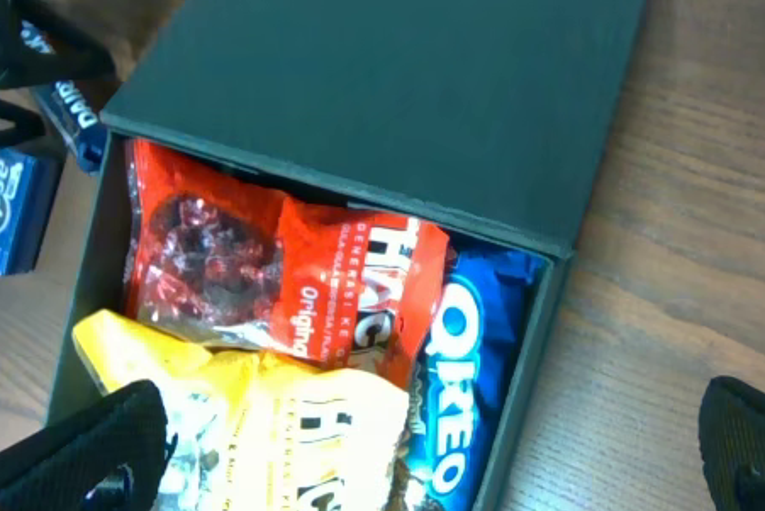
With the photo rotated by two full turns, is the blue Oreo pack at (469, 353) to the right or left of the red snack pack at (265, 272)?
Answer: Right.
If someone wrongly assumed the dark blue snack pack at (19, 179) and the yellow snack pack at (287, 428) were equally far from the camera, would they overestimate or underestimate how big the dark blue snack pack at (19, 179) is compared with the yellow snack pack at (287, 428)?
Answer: Underestimate.
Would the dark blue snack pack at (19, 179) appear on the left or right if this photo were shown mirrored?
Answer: Right.
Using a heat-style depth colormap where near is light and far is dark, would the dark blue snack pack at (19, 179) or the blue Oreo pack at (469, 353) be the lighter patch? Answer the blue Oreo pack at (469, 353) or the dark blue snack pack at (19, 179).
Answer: The blue Oreo pack.
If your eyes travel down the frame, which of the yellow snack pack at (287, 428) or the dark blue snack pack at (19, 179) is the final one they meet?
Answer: The yellow snack pack.
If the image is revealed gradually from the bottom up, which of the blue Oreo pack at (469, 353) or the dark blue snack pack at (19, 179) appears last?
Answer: The dark blue snack pack.
